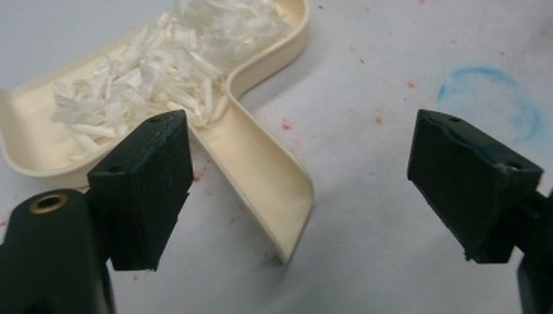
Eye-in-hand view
1. Would you say the point at (360, 205) is behind the point at (6, 190), depth-wise, from the camera's view?
No
2. Say the depth of the point at (148, 142). No need to be exact. Say it as you would aloud.
Eighty-seven millimetres
3. Nearer to camera: the point at (374, 219), or the point at (60, 35)?
The point at (374, 219)
